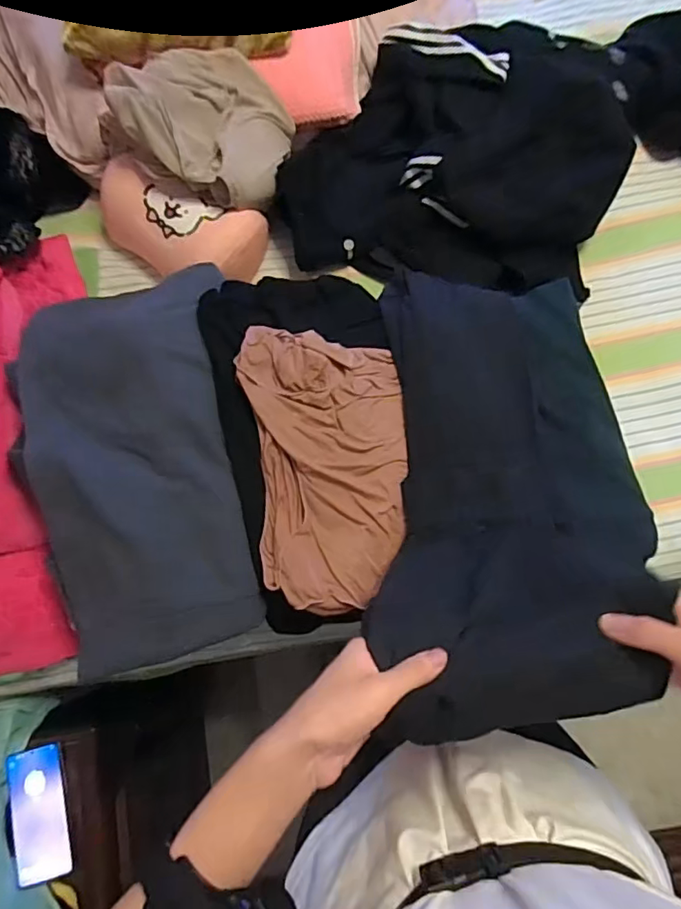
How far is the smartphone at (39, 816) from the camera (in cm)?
70.1
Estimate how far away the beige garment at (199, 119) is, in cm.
79.4
